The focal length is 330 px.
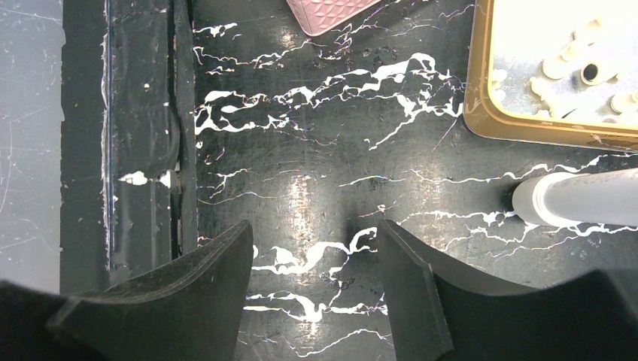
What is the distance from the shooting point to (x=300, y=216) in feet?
0.901

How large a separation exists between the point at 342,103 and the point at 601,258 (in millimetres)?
225

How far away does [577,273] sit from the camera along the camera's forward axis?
234mm

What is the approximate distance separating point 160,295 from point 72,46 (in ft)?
1.259

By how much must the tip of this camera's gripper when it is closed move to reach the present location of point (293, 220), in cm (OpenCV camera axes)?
(-2.0, 1.2, 12.6)

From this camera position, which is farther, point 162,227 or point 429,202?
point 162,227

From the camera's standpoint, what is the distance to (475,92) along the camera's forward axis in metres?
0.231

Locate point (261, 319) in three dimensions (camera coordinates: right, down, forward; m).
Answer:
(-0.049, 0.114, 0.273)

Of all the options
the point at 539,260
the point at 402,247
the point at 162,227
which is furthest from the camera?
the point at 162,227

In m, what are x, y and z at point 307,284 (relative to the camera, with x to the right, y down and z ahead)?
(-0.010, 0.083, 0.269)

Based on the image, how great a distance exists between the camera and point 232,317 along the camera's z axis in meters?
0.111

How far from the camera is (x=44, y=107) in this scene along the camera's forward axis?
332 millimetres

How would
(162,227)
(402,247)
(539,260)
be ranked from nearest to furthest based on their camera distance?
1. (402,247)
2. (539,260)
3. (162,227)

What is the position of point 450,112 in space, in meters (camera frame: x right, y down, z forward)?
(0.105, -0.057, 0.260)

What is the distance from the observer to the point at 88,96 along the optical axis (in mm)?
323

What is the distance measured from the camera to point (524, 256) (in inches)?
9.50

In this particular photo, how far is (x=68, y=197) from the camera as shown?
317 mm

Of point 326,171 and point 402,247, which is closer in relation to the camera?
point 402,247

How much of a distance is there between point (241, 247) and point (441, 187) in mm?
182

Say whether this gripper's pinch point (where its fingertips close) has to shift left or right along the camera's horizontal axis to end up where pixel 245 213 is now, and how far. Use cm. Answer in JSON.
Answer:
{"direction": "left", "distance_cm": 6.2}

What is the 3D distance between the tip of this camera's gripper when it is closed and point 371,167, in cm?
13.1

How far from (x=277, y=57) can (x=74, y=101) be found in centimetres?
21.4

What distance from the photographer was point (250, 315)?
0.903 ft

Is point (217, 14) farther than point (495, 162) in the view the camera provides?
Yes

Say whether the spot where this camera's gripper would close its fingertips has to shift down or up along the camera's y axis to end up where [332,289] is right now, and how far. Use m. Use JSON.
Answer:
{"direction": "down", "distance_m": 0.066}

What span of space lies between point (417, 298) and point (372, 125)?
0.649ft

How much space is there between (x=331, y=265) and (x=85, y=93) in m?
0.296
